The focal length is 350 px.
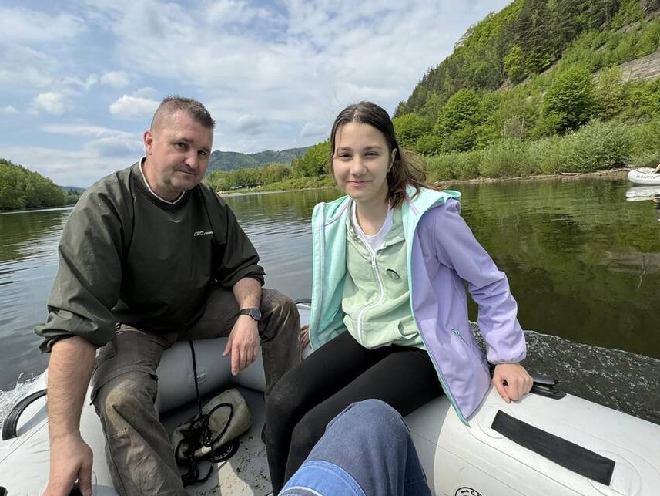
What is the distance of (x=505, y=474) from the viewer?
134cm

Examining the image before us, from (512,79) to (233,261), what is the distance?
8353cm

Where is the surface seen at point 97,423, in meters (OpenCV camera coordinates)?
(-1.31, 0.99, 1.94)

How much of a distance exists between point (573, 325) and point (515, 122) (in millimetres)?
49898

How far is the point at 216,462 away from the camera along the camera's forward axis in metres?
2.17

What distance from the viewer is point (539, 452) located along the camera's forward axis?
130 cm

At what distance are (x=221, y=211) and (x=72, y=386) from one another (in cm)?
143

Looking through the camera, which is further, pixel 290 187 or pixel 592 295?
pixel 290 187

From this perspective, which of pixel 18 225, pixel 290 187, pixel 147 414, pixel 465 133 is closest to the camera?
pixel 147 414

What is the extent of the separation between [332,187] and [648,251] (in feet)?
160

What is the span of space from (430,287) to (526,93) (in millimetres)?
67317

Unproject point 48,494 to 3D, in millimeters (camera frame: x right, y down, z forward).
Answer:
(-1083, 942, 1313)

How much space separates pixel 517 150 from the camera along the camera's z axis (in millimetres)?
30908

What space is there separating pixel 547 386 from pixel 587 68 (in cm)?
6367

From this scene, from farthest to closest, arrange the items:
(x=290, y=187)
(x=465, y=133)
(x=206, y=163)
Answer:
1. (x=290, y=187)
2. (x=465, y=133)
3. (x=206, y=163)

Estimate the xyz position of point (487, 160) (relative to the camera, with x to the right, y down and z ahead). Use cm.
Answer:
(1416, -789, 3236)

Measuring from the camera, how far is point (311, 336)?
6.93 feet

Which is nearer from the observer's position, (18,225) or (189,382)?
(189,382)

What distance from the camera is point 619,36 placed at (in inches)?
2208

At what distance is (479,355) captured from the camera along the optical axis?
174 cm

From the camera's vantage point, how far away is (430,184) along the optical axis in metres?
2.03

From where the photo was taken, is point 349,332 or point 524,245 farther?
point 524,245

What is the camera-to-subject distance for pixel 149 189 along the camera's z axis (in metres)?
2.16
